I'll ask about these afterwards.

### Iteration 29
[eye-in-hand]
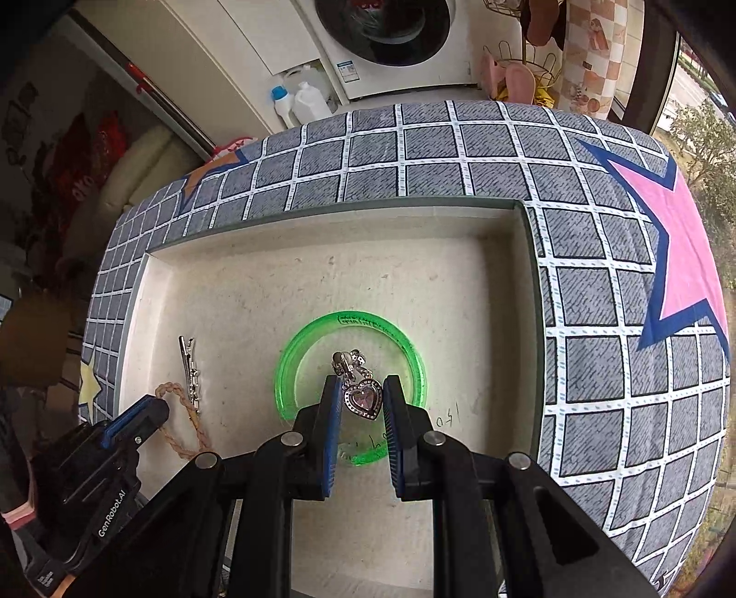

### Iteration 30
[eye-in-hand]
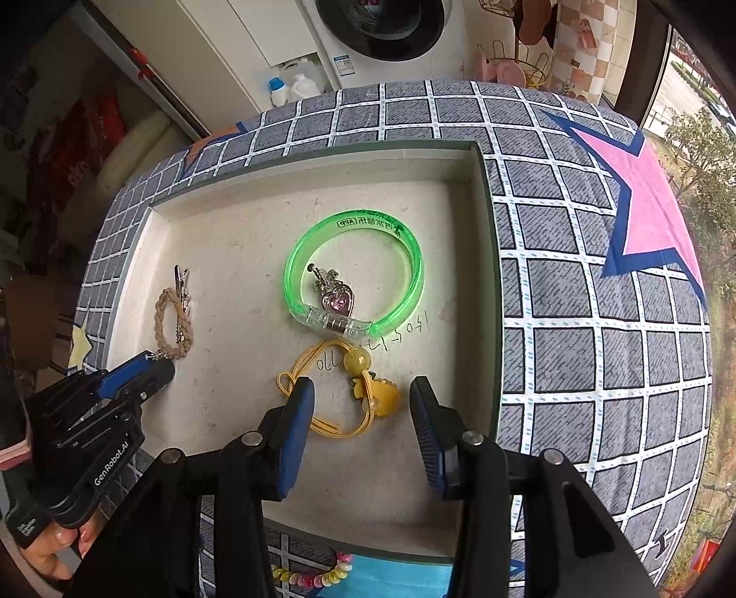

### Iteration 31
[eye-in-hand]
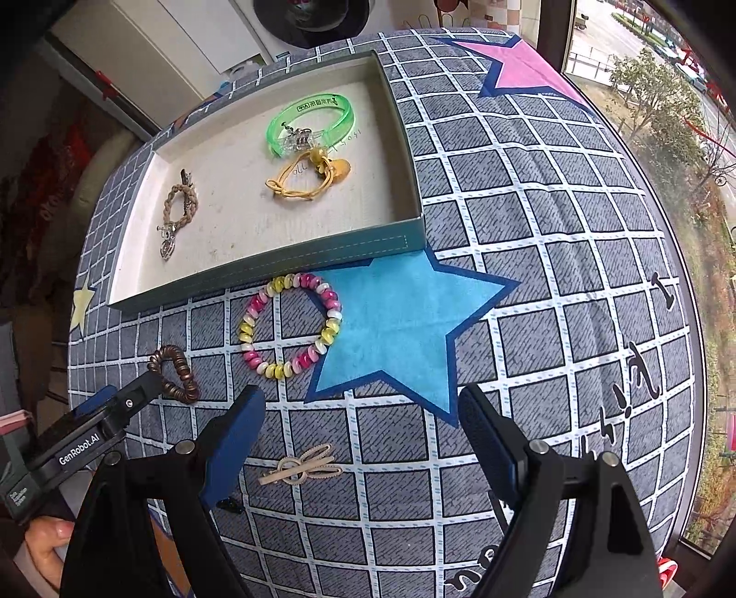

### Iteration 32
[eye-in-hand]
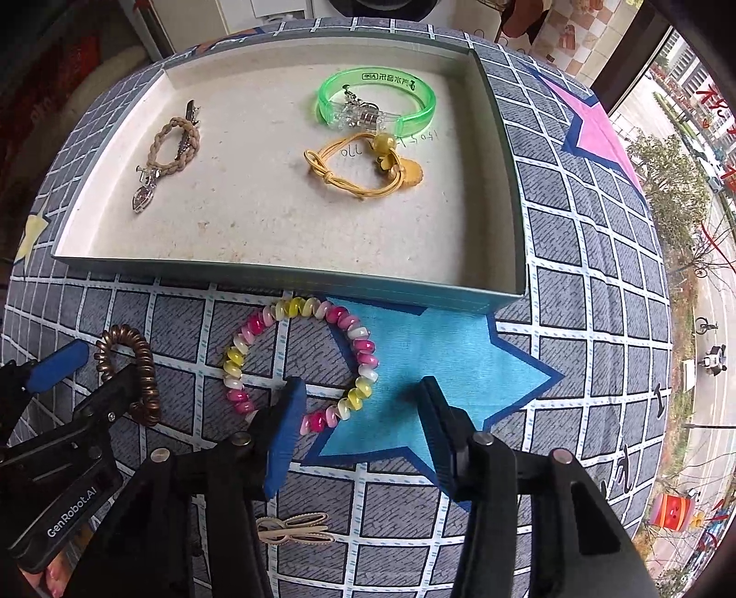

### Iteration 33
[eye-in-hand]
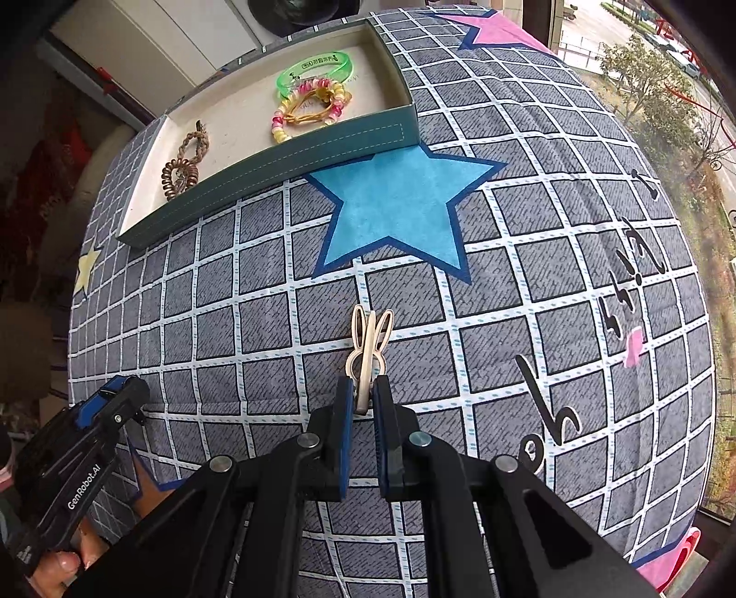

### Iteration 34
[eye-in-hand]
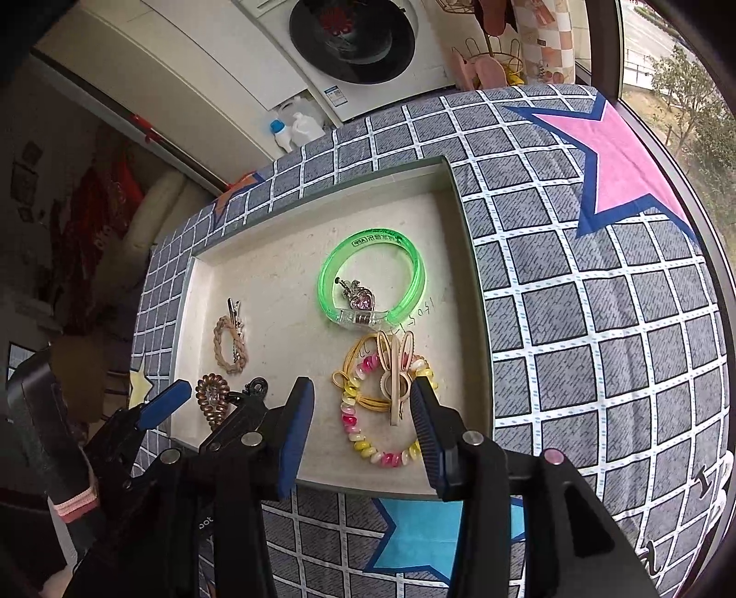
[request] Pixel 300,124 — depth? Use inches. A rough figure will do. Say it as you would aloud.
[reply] forty inches
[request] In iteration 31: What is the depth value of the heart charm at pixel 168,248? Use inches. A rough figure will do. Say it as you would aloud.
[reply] eight inches
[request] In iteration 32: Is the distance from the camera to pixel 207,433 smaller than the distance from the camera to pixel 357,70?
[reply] yes
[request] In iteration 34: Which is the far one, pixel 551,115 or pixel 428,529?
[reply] pixel 551,115
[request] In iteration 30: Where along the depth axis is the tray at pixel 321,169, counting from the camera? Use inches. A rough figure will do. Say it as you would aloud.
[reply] seven inches
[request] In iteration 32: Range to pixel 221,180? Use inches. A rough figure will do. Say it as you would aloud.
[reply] six inches
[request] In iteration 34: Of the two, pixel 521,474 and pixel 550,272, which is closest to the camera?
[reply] pixel 521,474
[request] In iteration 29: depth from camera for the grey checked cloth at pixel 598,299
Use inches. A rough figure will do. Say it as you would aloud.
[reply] four inches
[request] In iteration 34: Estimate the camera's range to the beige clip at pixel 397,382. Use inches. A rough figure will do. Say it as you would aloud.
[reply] six inches
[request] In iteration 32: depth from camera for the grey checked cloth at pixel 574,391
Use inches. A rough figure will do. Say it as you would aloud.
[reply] five inches
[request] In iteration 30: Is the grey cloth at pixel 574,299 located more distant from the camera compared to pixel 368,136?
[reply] no
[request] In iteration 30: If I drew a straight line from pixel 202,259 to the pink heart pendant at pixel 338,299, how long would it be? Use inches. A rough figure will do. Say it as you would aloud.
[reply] five inches
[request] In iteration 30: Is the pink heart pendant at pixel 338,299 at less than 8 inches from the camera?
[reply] yes
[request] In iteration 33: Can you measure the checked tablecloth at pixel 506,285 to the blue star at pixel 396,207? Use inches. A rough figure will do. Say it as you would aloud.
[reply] three inches
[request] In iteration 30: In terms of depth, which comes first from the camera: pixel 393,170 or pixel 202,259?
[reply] pixel 393,170
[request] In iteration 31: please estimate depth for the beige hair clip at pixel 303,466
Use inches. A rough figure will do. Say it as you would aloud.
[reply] six inches
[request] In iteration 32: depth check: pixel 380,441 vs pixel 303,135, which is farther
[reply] pixel 303,135
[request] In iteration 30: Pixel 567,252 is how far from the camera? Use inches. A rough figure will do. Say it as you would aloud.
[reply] five inches
